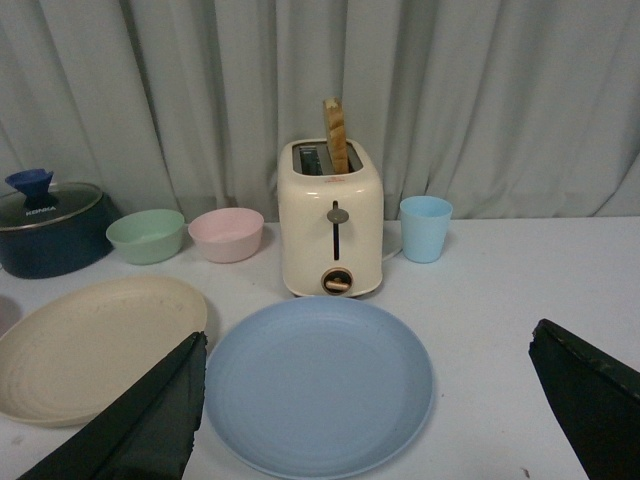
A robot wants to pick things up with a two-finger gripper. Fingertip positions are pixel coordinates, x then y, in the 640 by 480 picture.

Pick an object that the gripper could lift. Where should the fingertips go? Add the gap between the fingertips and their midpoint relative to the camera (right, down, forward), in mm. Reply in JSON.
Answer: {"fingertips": [[393, 220], [455, 226]], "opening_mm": 90, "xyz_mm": [154, -32, 594]}

